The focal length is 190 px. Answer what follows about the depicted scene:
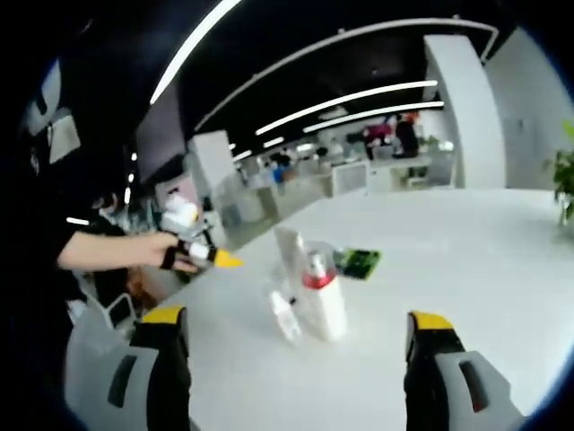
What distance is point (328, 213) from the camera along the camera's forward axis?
0.907m

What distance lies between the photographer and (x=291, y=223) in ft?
3.017

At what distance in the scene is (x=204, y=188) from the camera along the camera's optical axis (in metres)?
4.146

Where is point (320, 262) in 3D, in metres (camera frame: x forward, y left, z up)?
(0.230, -0.027, -0.046)

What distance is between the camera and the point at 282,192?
3.049 m

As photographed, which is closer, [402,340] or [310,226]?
[402,340]

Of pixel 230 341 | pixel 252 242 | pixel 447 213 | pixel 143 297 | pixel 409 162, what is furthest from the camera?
pixel 409 162

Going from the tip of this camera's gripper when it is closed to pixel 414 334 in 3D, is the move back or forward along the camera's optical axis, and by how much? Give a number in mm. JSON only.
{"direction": "back", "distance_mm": 58}

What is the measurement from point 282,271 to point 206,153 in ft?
15.066

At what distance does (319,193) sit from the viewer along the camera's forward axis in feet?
8.989

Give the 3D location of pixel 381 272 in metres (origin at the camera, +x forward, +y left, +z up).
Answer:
(0.393, -0.187, -0.107)

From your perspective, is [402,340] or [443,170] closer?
[402,340]

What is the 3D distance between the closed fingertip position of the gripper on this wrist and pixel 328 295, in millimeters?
114

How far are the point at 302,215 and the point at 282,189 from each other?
2101mm

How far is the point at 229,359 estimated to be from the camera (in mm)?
261

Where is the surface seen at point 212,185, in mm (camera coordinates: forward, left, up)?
(4087, 2037, 937)

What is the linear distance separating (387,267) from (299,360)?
0.285 m

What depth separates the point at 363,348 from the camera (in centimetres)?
23.1

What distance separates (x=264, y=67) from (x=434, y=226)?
3.277 m

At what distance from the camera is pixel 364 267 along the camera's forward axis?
1.405ft

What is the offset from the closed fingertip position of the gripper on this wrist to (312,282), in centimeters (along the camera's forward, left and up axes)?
(10.6, -0.6, -1.7)

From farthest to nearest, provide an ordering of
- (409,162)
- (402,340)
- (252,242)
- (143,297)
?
(409,162) → (143,297) → (252,242) → (402,340)

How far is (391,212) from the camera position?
708 millimetres

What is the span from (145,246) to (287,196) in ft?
9.173

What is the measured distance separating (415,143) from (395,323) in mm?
4198

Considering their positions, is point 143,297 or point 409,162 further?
point 409,162

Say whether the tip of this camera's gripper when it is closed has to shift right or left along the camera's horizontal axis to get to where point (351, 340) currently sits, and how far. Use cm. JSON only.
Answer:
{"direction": "right", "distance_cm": 7.2}
